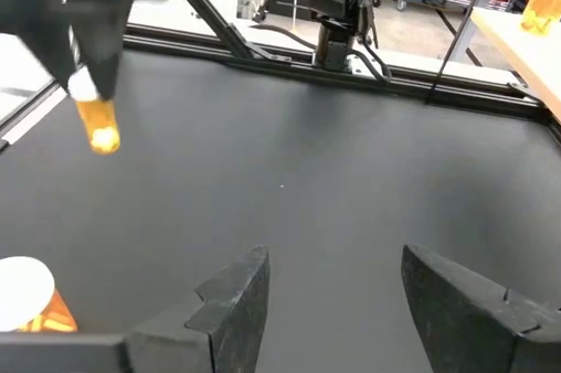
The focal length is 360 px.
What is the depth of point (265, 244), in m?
0.327
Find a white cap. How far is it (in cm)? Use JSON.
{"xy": [3, 295], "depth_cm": 19.5}
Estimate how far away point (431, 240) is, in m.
0.361
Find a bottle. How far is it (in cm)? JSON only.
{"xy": [96, 108], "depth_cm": 26.5}
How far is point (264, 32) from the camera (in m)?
0.650
